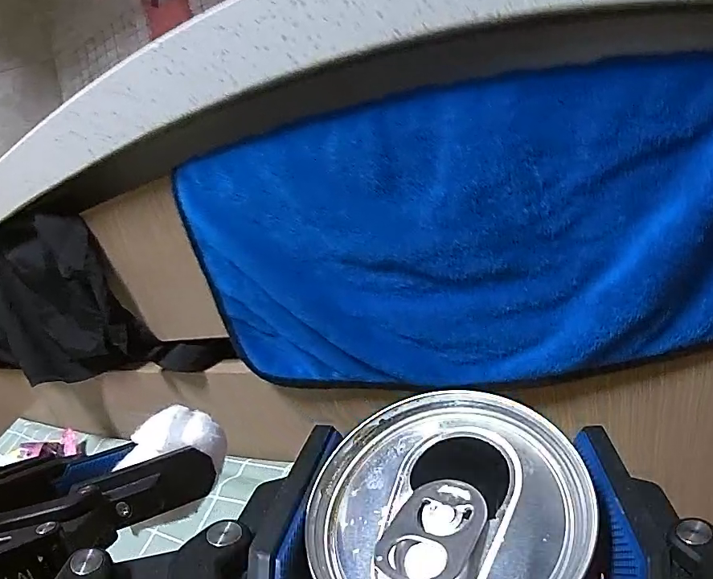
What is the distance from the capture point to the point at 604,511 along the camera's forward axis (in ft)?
0.248

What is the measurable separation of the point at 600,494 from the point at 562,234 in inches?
6.84

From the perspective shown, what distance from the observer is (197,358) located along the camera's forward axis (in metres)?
0.390

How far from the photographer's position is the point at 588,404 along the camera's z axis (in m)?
0.272

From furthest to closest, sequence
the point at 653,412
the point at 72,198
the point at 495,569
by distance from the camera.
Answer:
the point at 72,198 > the point at 653,412 > the point at 495,569

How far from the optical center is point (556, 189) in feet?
0.717

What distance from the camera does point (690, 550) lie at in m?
0.058

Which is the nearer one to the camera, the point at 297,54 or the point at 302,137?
the point at 297,54

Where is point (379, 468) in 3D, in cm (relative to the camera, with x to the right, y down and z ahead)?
(0.3, 3.4, 9.0)

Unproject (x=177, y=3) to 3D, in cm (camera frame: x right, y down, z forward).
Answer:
(-40.3, -58.6, 86.4)

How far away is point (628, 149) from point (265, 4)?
0.192m

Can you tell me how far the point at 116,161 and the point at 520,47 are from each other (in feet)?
0.950

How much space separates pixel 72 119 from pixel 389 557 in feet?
1.166

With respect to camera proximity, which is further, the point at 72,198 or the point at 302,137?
the point at 72,198

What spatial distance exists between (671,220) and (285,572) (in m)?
0.220

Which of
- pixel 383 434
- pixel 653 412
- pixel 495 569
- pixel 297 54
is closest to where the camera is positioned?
pixel 495 569

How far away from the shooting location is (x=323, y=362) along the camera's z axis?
1.055 feet

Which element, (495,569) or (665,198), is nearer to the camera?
(495,569)

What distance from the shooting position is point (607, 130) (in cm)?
19.7

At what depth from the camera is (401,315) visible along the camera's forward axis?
28.2 cm

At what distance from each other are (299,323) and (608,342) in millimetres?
185

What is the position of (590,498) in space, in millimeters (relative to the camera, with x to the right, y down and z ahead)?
(38, 35, 70)

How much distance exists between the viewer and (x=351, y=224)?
26.9 cm
